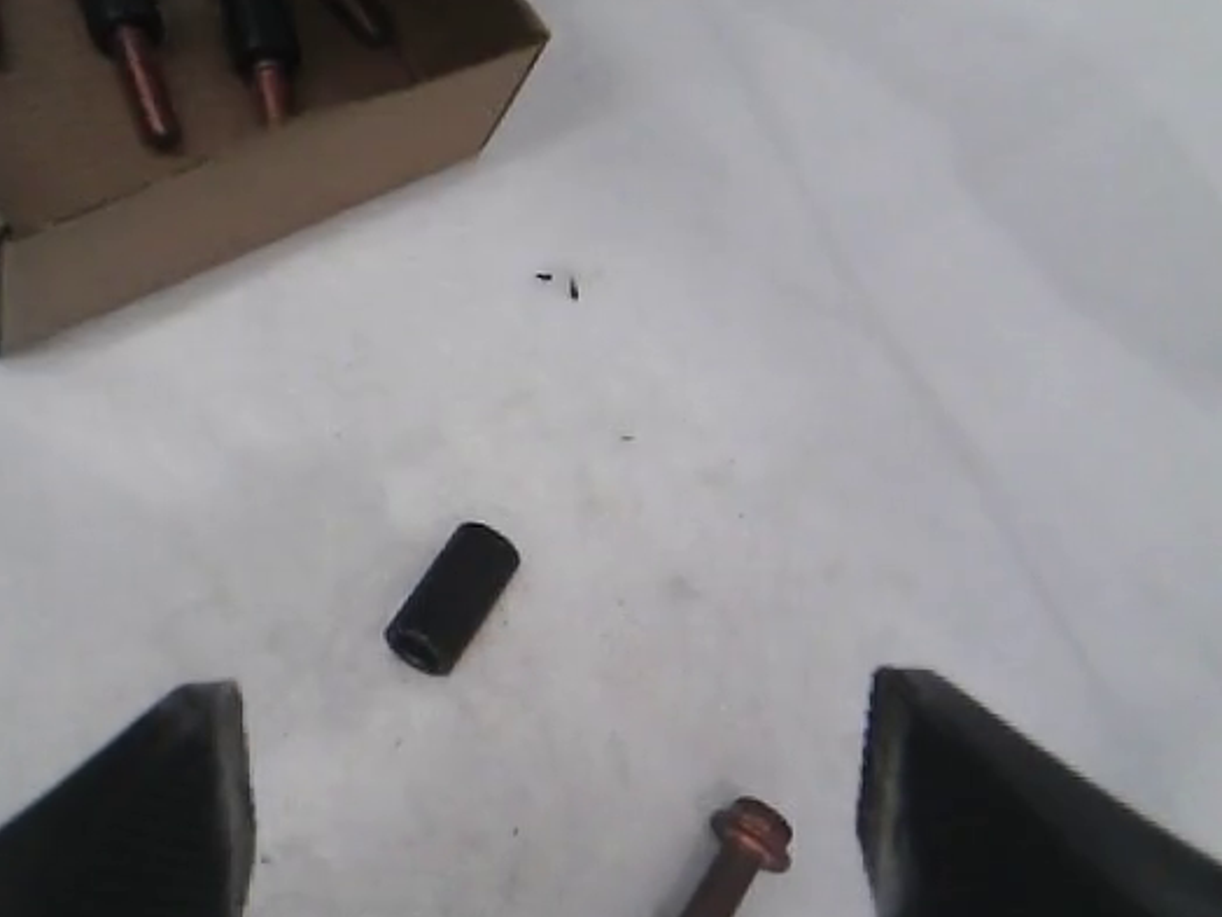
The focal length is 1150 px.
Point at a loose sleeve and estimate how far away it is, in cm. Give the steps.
Pixel: (453, 598)
Endpoints: (408, 665), (496, 533)
Size in the image = √((496 - 408)² + (665 - 533)²) = 159 px
Actual size ≈ 3.6 cm
Depth = focal length · actual size / size in the image = 1150 · 3.6 / 159 = 26.0 cm
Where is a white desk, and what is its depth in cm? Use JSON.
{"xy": [964, 283], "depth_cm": 38.1}
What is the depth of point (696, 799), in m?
0.275
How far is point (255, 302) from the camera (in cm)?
27.8
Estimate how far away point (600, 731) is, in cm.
27.2
